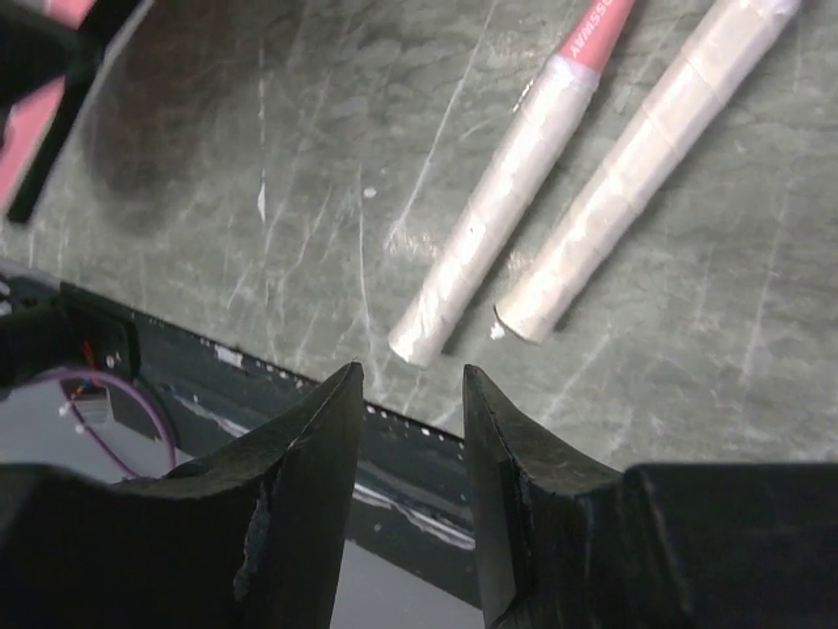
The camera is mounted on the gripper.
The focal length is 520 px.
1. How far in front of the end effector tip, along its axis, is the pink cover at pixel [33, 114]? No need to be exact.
14 cm.
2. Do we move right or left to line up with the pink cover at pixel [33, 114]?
Left.
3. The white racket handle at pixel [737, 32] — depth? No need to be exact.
18 cm.
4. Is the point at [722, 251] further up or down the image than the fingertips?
Up.
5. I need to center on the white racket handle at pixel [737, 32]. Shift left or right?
Right.
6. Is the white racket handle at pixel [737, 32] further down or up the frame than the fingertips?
Up.
